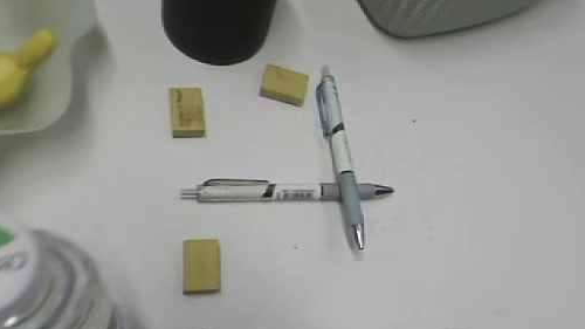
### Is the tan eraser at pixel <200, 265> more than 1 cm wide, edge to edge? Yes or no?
Yes

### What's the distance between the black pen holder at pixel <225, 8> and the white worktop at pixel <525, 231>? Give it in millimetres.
263 mm

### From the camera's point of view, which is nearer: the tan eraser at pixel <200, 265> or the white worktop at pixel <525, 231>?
The tan eraser

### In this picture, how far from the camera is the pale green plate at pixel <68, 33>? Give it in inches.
13.5 in

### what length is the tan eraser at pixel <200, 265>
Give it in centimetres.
3.4 cm

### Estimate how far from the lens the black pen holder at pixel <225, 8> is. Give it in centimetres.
36.0 cm

